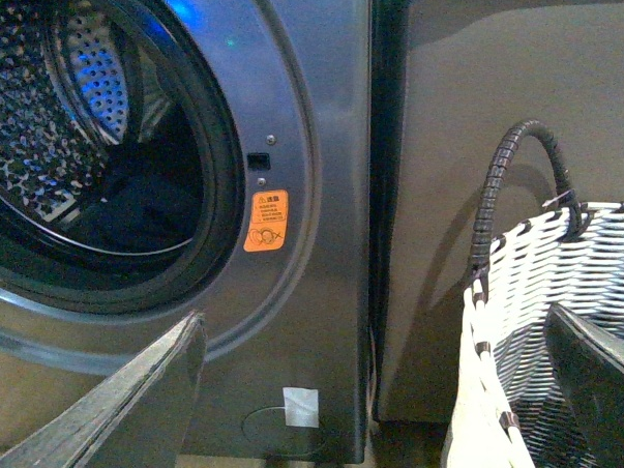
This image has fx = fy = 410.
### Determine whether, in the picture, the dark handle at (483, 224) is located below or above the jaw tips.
In the picture, the dark handle at (483, 224) is above the jaw tips.

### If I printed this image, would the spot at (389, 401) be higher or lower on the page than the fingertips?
In the image, the spot at (389, 401) appears lower than the fingertips.

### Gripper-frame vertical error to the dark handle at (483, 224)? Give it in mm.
Move the gripper 50 mm down.

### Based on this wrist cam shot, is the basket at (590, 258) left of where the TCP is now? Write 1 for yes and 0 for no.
0

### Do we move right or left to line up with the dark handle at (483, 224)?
My answer: right.

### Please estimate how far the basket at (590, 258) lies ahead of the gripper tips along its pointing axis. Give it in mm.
Looks like 212 mm.

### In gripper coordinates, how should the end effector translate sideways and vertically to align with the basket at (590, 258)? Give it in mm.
You'd move 212 mm right and 129 mm down.

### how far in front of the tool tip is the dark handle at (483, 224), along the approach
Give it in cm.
The dark handle at (483, 224) is 13.3 cm ahead.

